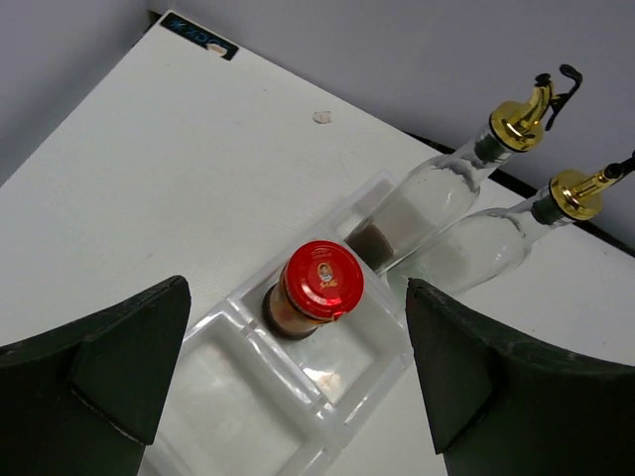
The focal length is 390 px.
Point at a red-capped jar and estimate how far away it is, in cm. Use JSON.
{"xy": [318, 288], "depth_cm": 30.7}
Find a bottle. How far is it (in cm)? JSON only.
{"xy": [440, 190], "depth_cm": 31.0}
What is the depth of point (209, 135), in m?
0.496
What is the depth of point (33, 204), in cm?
40.3
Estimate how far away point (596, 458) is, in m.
0.055
